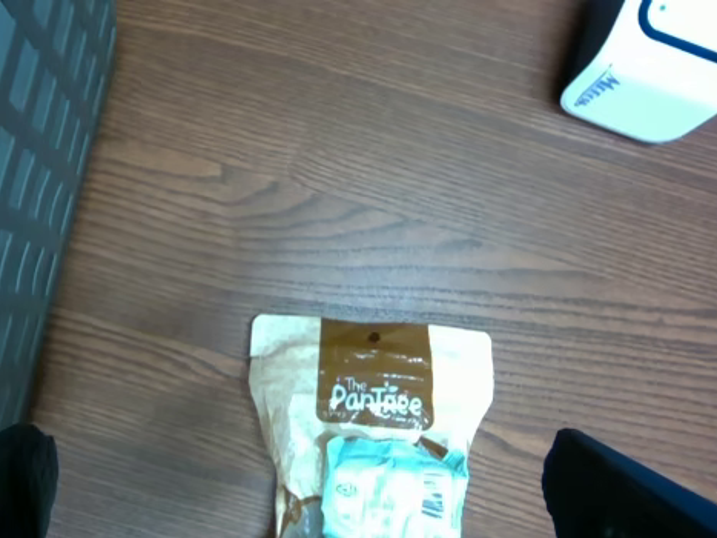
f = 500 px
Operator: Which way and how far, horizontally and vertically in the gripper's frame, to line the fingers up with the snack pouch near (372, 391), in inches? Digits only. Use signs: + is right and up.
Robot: [1.9, -4.7]
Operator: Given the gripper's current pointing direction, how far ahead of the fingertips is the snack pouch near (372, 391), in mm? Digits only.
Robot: 166
